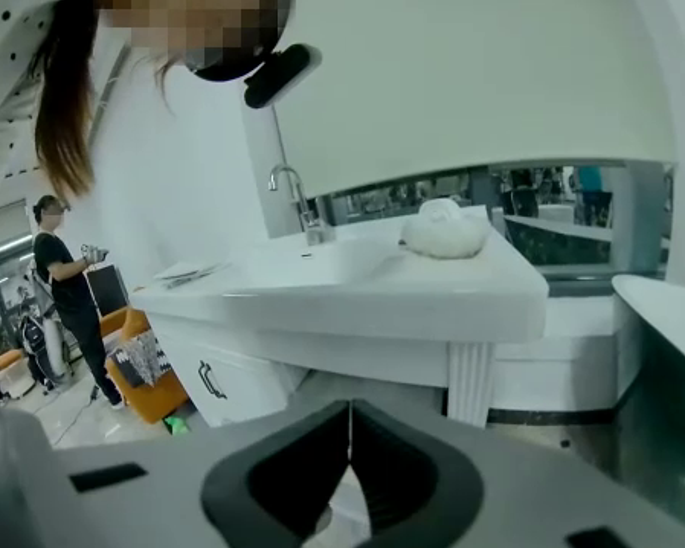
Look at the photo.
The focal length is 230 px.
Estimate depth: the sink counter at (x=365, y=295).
The sink counter at (x=365, y=295) appears at a camera distance of 22 centimeters.
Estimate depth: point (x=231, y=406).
Point (x=231, y=406) appears at a camera distance of 59 centimeters.
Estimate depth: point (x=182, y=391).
Point (x=182, y=391) appears at a camera distance of 97 centimeters.
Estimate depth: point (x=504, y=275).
Point (x=504, y=275) appears at a camera distance of 19 centimeters.
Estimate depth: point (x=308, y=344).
Point (x=308, y=344) appears at a camera distance of 33 centimeters.
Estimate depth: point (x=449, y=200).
Point (x=449, y=200) appears at a camera distance of 38 centimeters.
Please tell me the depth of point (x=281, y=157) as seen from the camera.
In camera coordinates, point (x=281, y=157) has a depth of 99 centimeters.
